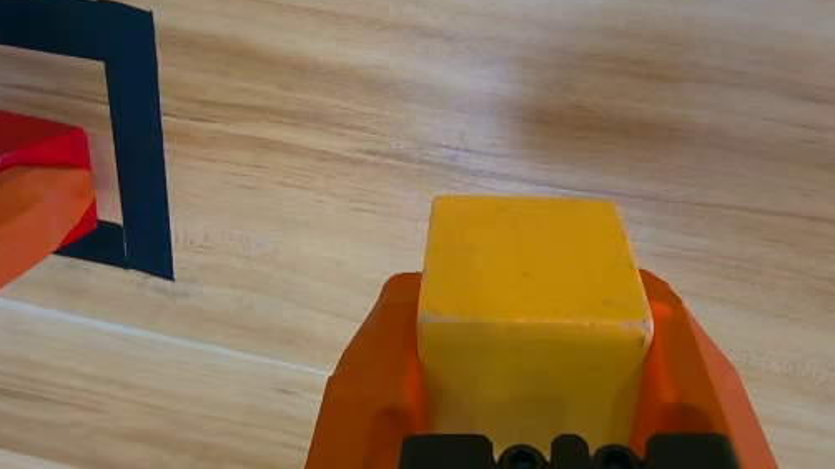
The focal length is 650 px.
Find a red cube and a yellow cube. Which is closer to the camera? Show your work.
Red cube: at (24, 145), depth: about 21.2 cm
Yellow cube: at (529, 283), depth: about 12.1 cm
Comparison: 12.1 < 21.2
Closer: yellow cube
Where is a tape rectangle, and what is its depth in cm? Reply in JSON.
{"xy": [137, 128], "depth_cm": 23.2}
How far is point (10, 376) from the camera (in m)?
0.297
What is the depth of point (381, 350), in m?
0.116
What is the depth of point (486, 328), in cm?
11.3
